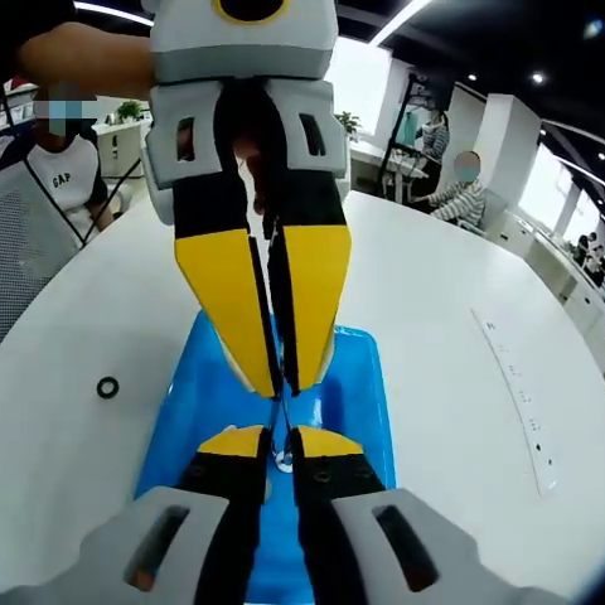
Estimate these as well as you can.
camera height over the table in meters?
~0.177 metres

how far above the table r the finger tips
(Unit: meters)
~0.049 metres

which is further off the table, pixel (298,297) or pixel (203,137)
pixel (203,137)

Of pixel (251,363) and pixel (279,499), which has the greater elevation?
pixel (251,363)

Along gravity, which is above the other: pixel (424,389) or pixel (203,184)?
pixel (203,184)

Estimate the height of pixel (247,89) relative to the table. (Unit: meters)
~0.186 metres

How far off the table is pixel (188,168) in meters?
~0.155 metres

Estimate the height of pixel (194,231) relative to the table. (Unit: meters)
~0.142 metres

